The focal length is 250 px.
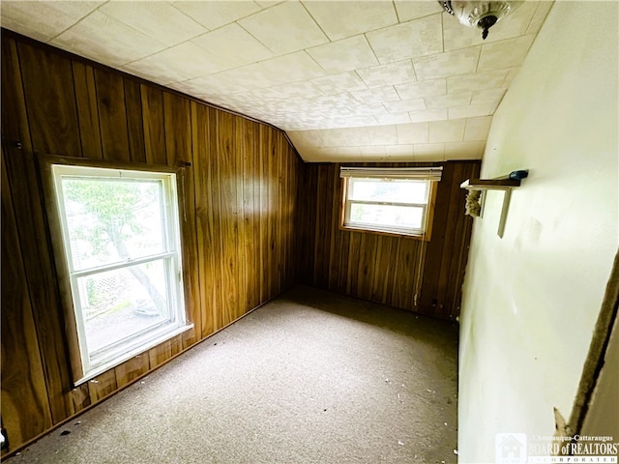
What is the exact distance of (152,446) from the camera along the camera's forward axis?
1.49 meters

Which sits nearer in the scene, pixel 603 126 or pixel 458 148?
pixel 603 126

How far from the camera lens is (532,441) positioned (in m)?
0.61

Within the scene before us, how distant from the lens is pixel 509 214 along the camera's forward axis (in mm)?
1121

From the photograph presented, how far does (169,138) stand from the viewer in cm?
195

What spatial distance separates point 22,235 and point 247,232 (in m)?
1.74

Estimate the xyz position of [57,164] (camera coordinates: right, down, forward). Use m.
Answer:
(-1.45, -0.39, 1.42)

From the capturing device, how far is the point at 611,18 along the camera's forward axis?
1.74 feet

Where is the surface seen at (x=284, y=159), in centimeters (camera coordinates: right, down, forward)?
(-33, -97, 332)

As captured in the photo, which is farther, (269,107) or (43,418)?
(269,107)

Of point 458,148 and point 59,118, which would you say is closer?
point 59,118

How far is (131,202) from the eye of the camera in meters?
1.87

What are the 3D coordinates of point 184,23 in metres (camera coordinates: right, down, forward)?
(-0.57, -0.94, 1.11)

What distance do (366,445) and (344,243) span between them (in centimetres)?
244

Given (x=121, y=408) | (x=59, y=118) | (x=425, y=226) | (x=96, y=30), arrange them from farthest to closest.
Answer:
(x=425, y=226) → (x=121, y=408) → (x=59, y=118) → (x=96, y=30)

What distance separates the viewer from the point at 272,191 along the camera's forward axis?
319 centimetres

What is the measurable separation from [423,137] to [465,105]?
25.2 inches

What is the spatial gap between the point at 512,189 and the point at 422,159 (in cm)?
205

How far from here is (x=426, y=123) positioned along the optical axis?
7.73 ft

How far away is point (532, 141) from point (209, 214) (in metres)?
2.31

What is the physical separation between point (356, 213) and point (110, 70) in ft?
9.61

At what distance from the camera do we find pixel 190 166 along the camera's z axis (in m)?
2.12

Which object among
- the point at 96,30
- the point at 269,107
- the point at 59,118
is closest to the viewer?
the point at 96,30
